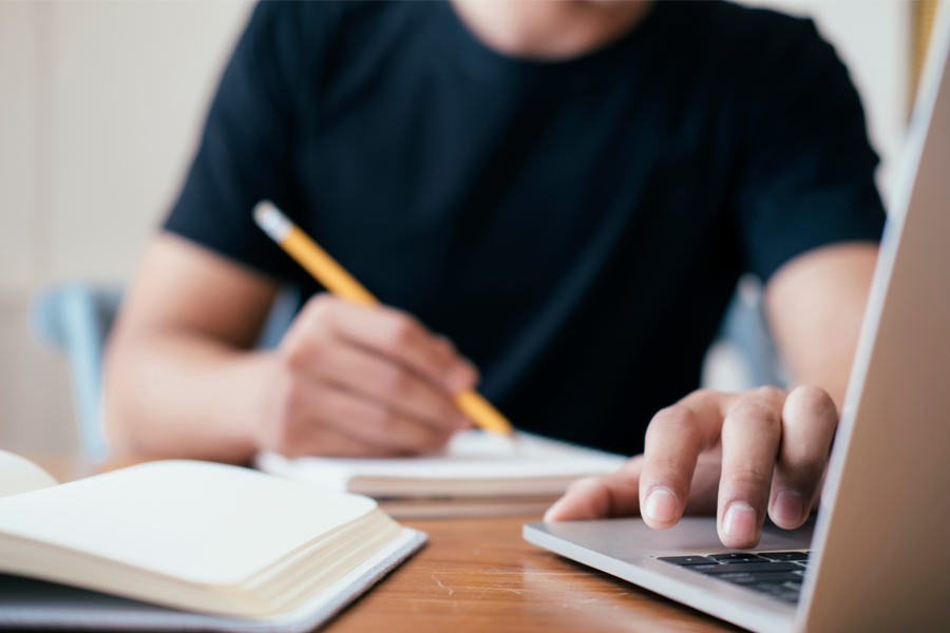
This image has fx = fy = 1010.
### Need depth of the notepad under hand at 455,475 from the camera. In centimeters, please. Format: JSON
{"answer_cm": 47.0}

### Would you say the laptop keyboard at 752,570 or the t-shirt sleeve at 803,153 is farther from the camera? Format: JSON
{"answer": "t-shirt sleeve"}

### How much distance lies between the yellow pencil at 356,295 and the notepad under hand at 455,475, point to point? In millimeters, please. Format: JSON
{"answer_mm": 192}

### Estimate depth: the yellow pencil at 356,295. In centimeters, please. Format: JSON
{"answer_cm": 62.9}

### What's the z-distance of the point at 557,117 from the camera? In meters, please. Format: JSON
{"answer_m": 0.756}

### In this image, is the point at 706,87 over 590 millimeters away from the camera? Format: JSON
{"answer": true}

